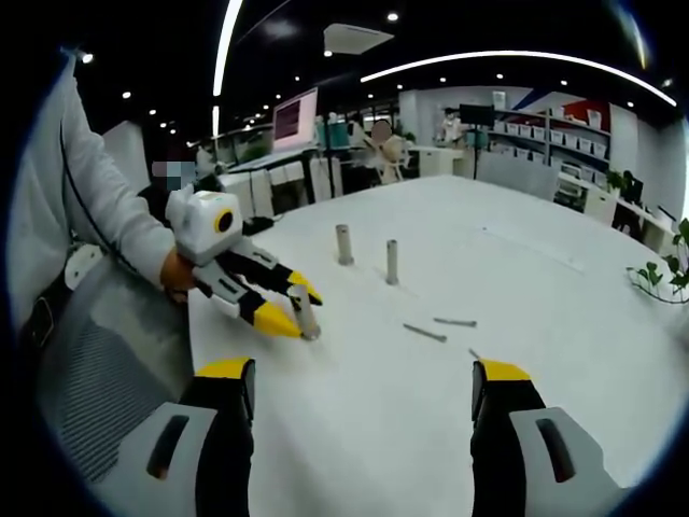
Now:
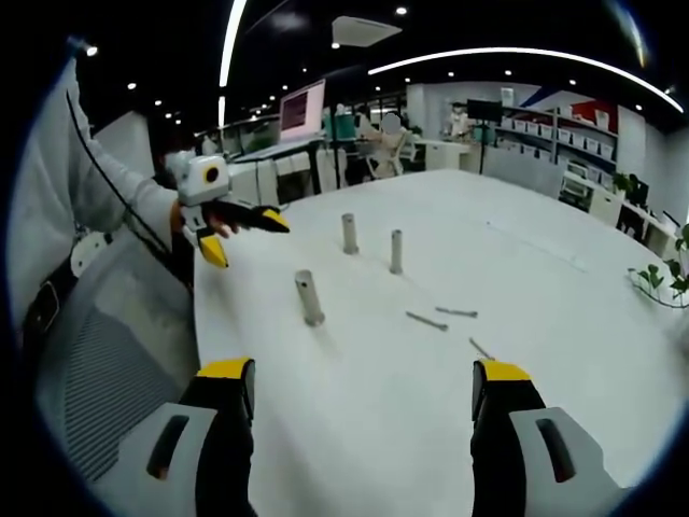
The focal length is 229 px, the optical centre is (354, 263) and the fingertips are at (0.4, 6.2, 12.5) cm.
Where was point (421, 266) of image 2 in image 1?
[417, 275]
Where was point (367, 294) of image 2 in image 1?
[363, 306]
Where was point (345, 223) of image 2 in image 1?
[339, 234]
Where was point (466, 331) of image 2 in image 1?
[465, 341]
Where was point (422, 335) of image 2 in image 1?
[419, 346]
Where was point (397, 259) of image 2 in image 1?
[393, 269]
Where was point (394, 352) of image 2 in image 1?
[392, 365]
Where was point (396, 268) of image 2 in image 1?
[392, 279]
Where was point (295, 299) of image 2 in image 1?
[290, 314]
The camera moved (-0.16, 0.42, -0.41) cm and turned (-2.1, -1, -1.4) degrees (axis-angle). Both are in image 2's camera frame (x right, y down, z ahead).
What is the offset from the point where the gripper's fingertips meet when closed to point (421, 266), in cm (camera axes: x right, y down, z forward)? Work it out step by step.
Match in image 1: (417, 275)
Lens distortion: small
Corrected for the turn = (417, 275) rotated by (2.1, 1, 1.4) degrees = (421, 268)
Parallax in y = 268 − 266 = 2 px, too small to triangulate
Depth by eye ≈ 33.5 cm
Right of the camera ≈ 10.1 cm
Down from the camera ≈ 0.5 cm
Offset = (right, down, depth) − fingertips = (10.1, 0.5, 33.5) − (0.4, 6.2, 12.5) = (9.7, -5.7, 21.0) cm
Would the fingertips close on that exact spot? no
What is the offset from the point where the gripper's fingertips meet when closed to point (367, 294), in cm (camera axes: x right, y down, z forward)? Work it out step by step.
Match in image 1: (363, 306)
Lens distortion: small
Corrected for the turn = (363, 306) rotated by (2.1, 1, 1.4) degrees = (366, 298)
Parallax in y = 298 − 294 = 4 px, too small to triangulate
Depth by eye ≈ 29.1 cm
Right of the camera = (x − centre x) × depth / focal length = (367 − 354) × 29.1 / 229 = 1.7 cm
Down from the camera = (y − centre y) × depth / focal length = (294 − 263) × 29.1 / 229 = 3.9 cm
Offset = (right, down, depth) − fingertips = (1.7, 3.9, 29.1) − (0.4, 6.2, 12.5) = (1.3, -2.3, 16.6) cm
Would the fingertips close on that exact spot? no
